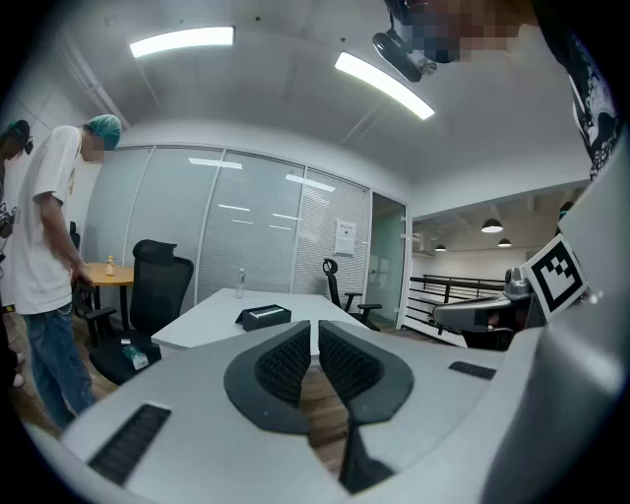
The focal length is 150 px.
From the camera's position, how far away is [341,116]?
2.09 metres

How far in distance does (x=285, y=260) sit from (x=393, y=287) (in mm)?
1973

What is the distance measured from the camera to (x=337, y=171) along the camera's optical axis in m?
2.08

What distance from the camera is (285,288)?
5.694 ft

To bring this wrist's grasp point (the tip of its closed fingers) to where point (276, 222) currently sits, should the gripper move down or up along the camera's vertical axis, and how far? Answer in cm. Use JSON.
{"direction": "up", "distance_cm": 38.9}

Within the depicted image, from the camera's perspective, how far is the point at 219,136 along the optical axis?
1538 millimetres

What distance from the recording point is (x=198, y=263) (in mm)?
1423

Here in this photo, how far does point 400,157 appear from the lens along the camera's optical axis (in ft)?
8.44

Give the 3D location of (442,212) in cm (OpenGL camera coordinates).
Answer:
(222.3, 66.3, -202.5)

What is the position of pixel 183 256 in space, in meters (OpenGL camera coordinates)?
(-1.461, -0.064, -1.372)

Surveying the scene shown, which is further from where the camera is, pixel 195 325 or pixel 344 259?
pixel 344 259

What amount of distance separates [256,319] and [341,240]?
64.34 inches

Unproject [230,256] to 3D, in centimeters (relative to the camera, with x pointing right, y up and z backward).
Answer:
(-92.4, -6.4, -155.7)

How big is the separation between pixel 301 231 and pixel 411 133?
286.6cm

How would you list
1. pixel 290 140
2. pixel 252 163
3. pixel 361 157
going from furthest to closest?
pixel 361 157 > pixel 290 140 > pixel 252 163

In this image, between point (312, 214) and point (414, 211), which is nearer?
point (312, 214)

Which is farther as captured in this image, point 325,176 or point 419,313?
point 419,313

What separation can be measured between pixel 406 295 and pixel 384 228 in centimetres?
129.5

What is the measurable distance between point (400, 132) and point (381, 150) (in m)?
0.52

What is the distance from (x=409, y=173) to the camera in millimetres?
2660

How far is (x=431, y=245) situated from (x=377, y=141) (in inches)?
114.82

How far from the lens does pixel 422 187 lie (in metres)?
2.40

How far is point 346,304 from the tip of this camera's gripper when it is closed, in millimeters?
2067

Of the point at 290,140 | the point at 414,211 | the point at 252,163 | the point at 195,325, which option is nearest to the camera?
the point at 195,325

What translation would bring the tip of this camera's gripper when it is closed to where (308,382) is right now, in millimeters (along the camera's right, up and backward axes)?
(-42, -1076, -915)

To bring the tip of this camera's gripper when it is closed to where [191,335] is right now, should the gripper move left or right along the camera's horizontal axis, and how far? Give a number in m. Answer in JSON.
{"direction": "left", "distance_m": 0.487}

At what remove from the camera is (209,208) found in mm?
1494
